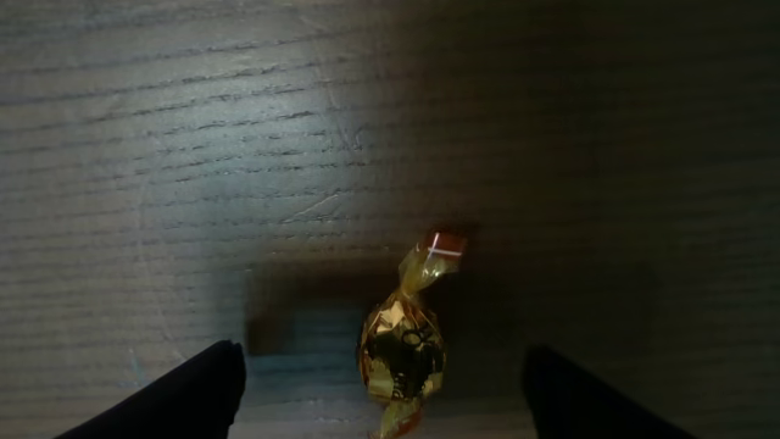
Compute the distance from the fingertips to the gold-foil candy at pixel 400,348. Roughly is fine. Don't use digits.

One centimetre

